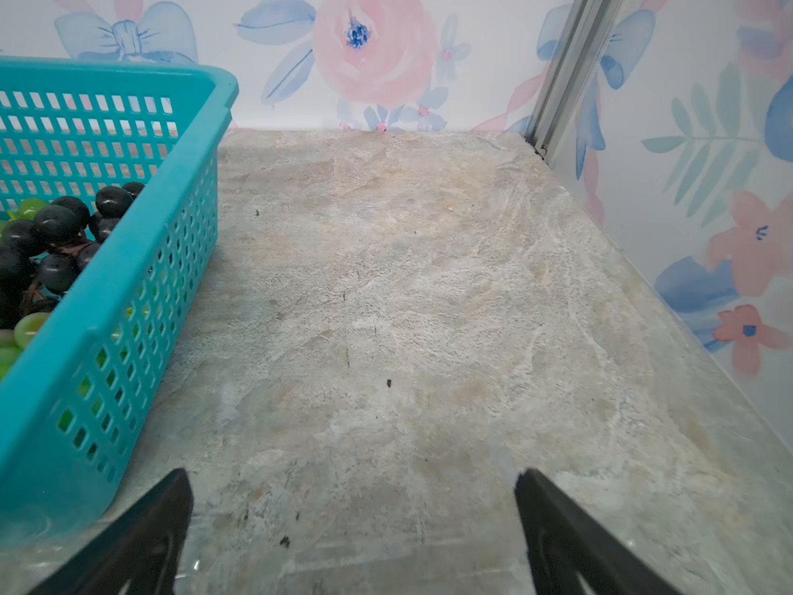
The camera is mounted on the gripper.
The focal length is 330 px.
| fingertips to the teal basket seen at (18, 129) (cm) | 32.9 |
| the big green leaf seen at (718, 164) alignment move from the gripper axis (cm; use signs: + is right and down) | (26.7, -5.9) |
